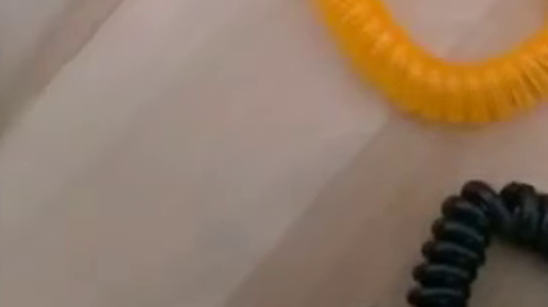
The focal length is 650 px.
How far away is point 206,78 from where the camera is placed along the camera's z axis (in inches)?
3.89

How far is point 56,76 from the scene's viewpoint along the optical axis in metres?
0.10

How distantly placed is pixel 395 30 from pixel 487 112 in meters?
0.02

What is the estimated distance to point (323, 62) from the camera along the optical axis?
9.5cm

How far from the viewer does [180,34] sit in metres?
0.10

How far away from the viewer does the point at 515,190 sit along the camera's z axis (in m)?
0.09

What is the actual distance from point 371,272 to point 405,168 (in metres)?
0.02

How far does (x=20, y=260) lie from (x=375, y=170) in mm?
53

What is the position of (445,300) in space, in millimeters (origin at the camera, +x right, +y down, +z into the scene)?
(24, 21, 88)

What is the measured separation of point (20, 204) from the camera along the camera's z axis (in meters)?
0.10

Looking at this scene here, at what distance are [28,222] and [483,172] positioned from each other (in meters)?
0.07

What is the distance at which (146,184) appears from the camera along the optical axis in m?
0.10

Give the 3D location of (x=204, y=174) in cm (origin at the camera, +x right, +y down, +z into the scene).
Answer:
(-0.9, 0.3, 9.8)

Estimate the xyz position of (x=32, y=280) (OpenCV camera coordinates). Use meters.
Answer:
(-0.034, 0.019, 0.102)

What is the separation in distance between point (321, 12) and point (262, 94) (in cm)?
1.4

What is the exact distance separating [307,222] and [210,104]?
22 millimetres

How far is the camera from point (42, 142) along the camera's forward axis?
0.10 metres

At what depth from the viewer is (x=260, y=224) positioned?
96 millimetres
